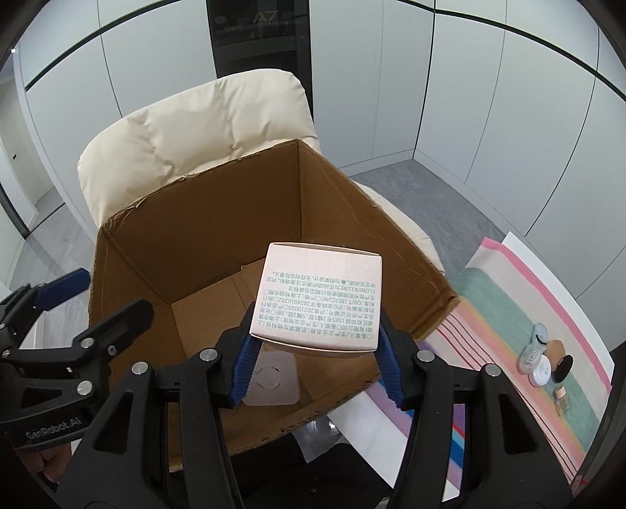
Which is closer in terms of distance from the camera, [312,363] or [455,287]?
[312,363]

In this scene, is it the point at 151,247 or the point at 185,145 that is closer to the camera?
the point at 151,247

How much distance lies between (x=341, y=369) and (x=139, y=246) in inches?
13.17

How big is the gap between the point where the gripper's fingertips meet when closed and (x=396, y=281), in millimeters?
140

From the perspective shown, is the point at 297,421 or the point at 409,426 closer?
the point at 297,421

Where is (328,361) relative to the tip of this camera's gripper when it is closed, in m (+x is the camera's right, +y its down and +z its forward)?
(0.020, 0.132, 0.195)

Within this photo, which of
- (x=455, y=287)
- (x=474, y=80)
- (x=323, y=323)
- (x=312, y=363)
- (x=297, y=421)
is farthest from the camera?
(x=474, y=80)

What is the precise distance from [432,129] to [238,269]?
138.6 cm

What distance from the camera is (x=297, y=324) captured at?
0.089m

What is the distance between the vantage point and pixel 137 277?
291 mm

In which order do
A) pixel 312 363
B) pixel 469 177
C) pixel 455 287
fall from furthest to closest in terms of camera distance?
pixel 469 177
pixel 455 287
pixel 312 363

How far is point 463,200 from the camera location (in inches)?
46.99

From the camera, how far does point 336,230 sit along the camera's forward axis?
0.322 metres

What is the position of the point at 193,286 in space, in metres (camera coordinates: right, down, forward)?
(-0.212, 0.069, 0.383)

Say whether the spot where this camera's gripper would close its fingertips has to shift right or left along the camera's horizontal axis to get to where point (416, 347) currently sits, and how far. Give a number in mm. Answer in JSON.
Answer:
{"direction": "right", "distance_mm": 38}

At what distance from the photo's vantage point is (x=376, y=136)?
1204mm

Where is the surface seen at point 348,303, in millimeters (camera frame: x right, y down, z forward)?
(13, 22, 92)

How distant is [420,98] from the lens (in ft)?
3.677

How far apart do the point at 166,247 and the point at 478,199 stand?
4.696ft

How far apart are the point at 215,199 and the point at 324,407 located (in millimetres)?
274

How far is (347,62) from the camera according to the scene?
818mm

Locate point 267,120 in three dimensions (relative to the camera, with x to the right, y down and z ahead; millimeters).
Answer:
(-95, -254, 434)

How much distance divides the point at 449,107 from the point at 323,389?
55.78 inches

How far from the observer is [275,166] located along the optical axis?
31.2 cm

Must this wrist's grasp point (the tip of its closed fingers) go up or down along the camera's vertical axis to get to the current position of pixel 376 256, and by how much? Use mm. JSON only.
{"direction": "up", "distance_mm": 32}

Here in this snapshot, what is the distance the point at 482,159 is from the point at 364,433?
4.334 ft

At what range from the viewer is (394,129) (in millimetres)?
1225
